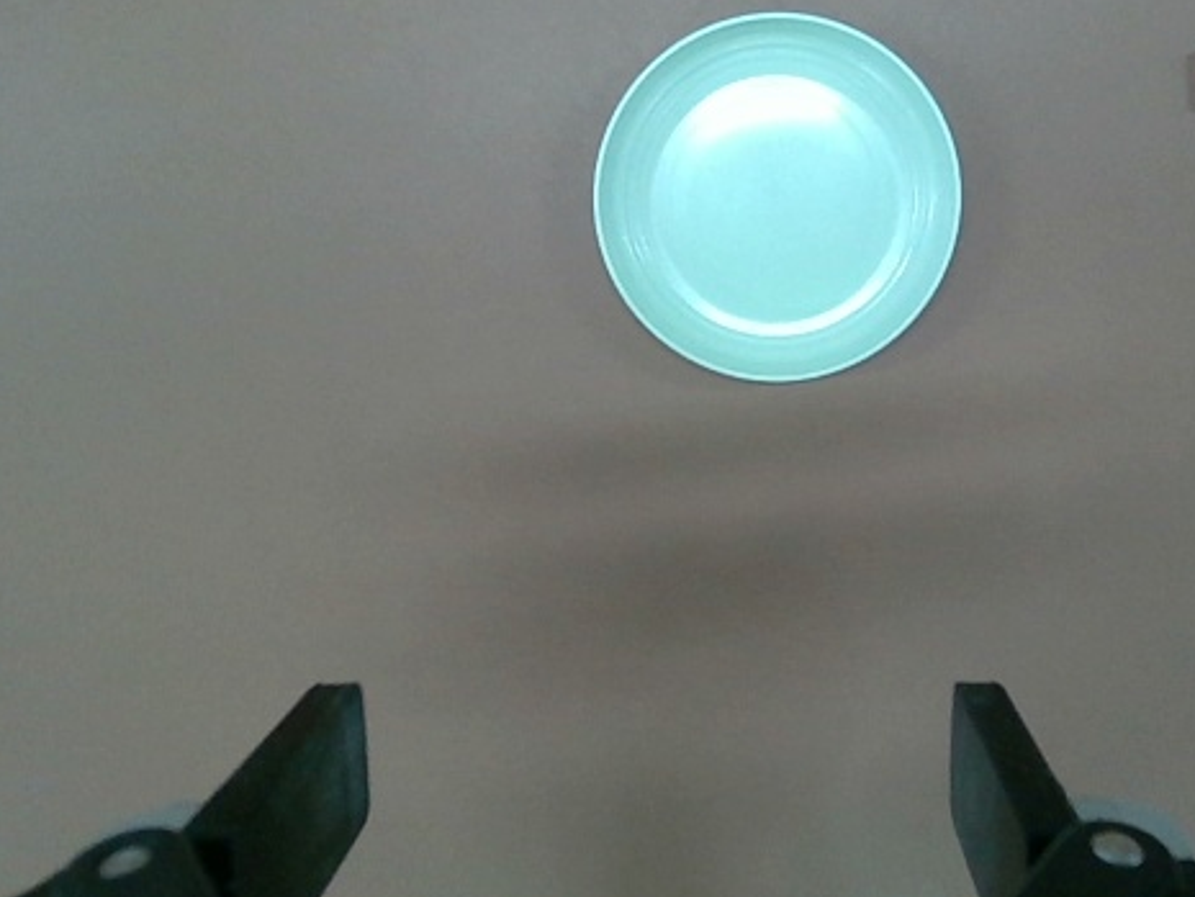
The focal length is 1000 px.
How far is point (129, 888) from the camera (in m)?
0.099
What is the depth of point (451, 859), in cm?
62.1
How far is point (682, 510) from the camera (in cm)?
58.7
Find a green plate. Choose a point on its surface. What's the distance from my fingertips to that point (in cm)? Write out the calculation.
Where the fingertips would meet: pixel (662, 706), depth ≈ 16.4 cm
Green plate: pixel (777, 201), depth ≈ 55.6 cm
Ahead = object depth − fingertip depth = 55.6 − 16.4 = 39.2 cm
Right of the fingertips ≈ 3.9 cm
Down from the fingertips ≈ -13.4 cm
Total distance = √(ahead² + right² + down²) = √(39.2² + 3.9² + (-13.4)²) = 41.6 cm
